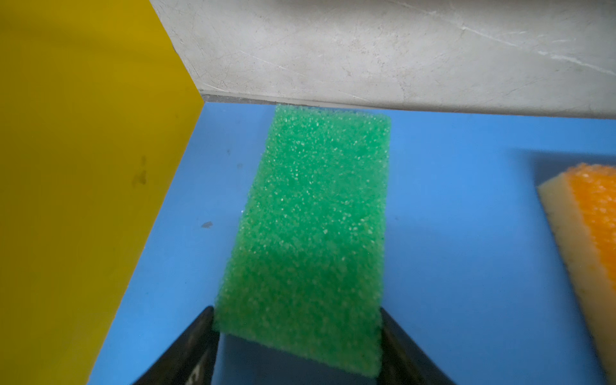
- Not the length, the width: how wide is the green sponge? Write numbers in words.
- seven centimetres
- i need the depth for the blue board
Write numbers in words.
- eleven centimetres
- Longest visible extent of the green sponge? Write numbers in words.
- twelve centimetres
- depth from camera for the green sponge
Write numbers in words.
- ten centimetres
